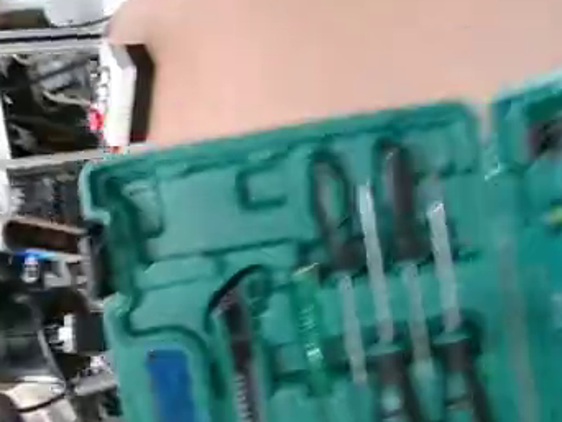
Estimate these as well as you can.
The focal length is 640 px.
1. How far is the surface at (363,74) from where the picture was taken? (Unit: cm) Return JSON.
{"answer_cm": 55.7}
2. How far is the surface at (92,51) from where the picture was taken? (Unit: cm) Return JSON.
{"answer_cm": 124.1}
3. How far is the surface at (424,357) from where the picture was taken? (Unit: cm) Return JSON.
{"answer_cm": 33.0}
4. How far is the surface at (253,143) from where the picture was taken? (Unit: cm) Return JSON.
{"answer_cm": 32.8}
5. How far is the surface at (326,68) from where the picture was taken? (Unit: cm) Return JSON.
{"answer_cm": 60.6}
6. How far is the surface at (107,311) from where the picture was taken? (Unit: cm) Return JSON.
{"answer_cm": 32.6}
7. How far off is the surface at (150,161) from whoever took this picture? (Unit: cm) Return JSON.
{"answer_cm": 32.6}
